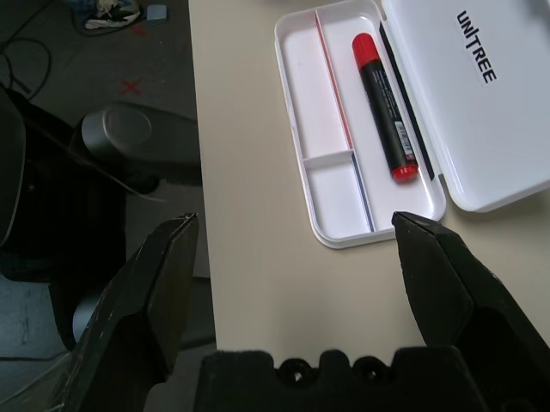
> the marker at 383,112 further than 100 millimeters from cam
yes
> Does the camera see point 302,81 from a shorter distance than the dark floor at 103,51?
yes
> Along the viewing direction, how far away is point 347,217? [mm]
230 millimeters
> What is the depth separation between point 283,275 and point 88,124, the farther of the two? [mm]
183 millimeters
> How far does the camera sit from point 517,373? [mm]
67 millimeters
> Point 196,142 is how far from the camera? [mm]
499 millimeters
> Let me know the depth of point 82,21. [mm]
1461 millimeters
> Estimate how far point 302,81 lies from the marker at 383,112 in the physical scene. [mm]
72 millimeters
